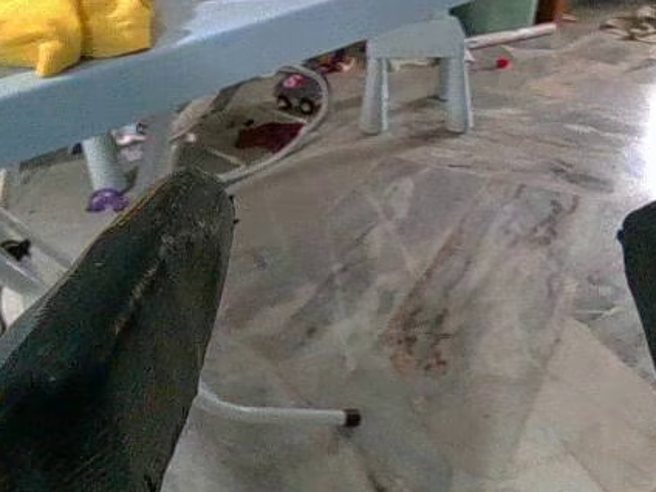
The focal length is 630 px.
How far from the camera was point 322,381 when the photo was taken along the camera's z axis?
1082 mm

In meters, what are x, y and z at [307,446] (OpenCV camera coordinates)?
(-0.029, 0.301, 0.984)

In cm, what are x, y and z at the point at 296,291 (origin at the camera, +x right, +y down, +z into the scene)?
(-6.1, 8.9, 127.0)

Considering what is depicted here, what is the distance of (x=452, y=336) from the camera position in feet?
3.738

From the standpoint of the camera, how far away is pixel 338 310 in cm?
121.6

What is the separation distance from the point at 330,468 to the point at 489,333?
38.2 centimetres

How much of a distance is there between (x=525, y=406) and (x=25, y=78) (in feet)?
2.891

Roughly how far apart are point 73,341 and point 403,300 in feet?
3.858

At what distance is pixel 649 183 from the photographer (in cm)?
150.8

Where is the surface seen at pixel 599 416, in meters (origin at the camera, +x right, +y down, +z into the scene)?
(0.428, 0.269, 0.982)

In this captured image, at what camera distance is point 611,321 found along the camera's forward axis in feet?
3.748

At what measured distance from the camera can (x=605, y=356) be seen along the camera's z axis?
107.7 centimetres

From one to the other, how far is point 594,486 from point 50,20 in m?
0.889

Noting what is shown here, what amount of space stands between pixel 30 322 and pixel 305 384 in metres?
1.035

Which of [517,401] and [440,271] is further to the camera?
[440,271]

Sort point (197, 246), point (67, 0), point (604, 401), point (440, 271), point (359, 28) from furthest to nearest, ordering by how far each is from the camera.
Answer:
1. point (440, 271)
2. point (604, 401)
3. point (359, 28)
4. point (67, 0)
5. point (197, 246)

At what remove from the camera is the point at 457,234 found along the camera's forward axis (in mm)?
1385

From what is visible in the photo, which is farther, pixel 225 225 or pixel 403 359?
pixel 403 359

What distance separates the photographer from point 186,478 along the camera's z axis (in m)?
0.960

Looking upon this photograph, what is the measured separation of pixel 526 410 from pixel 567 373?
0.366 feet

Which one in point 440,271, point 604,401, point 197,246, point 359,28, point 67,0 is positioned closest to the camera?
point 197,246

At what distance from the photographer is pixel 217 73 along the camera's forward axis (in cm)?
43.4

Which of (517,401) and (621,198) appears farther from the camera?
(621,198)
